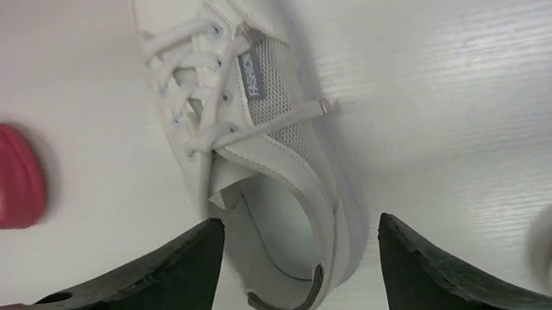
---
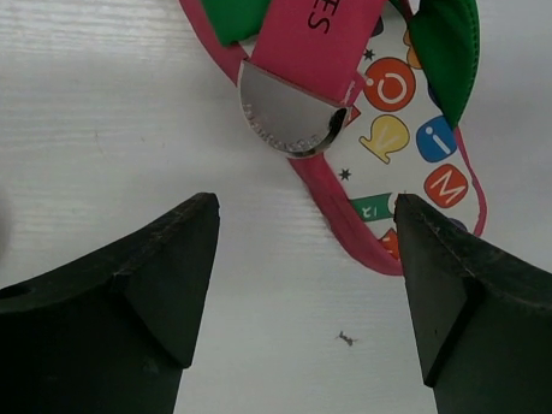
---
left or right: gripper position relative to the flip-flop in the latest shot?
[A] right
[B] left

B

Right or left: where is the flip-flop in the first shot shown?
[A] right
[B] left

B

